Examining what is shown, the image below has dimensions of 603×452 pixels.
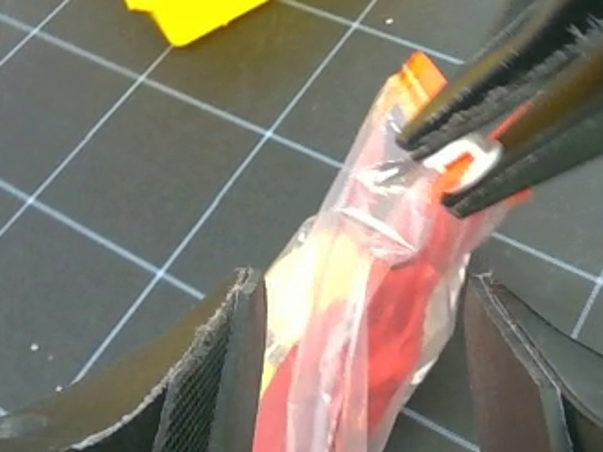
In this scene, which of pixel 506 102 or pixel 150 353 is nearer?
pixel 150 353

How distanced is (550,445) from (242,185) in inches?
14.64

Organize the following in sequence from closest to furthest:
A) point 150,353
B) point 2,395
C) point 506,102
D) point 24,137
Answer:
point 150,353, point 506,102, point 2,395, point 24,137

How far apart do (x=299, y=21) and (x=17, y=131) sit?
202 millimetres

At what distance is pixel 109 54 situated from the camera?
0.520 m

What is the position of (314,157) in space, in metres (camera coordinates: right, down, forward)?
(0.009, -0.041, 0.440)

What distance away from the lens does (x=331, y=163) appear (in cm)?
43.6

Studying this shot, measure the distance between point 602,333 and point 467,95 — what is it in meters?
0.258

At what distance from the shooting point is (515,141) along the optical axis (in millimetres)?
141

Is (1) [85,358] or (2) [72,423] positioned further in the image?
(1) [85,358]

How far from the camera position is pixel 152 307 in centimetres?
41.0

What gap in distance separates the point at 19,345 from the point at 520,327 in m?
0.362

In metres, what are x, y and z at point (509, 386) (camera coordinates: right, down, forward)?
(0.029, 0.022, 0.098)

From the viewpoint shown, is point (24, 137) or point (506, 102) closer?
point (506, 102)

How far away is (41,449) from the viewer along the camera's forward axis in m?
0.066

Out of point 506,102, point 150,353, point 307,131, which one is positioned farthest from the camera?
point 307,131

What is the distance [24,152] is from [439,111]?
40.3cm

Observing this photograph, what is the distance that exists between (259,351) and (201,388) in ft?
0.149

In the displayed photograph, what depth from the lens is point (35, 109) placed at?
1.656 feet

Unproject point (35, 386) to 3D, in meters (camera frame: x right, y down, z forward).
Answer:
(-0.138, 0.084, 0.399)

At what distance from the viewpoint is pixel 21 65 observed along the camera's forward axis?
530 mm

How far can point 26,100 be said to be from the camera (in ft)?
1.679

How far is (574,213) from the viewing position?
1.268 feet
